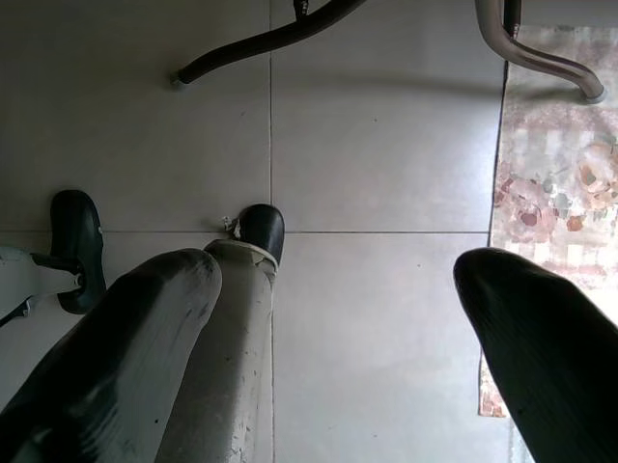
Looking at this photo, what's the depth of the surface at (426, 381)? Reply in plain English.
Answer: The surface at (426, 381) has a depth from the camera of 659 mm.
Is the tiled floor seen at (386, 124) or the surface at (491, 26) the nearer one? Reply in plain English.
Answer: Of the tiled floor seen at (386, 124) and the surface at (491, 26), the shallower in depth is the surface at (491, 26).
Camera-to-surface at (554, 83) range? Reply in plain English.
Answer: The estimated depth of the surface at (554, 83) from the camera is 598 mm.
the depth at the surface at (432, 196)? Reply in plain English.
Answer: Relative to the camera, the surface at (432, 196) sits at a depth of 620 mm.
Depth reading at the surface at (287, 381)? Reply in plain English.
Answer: The estimated depth of the surface at (287, 381) from the camera is 659 mm.
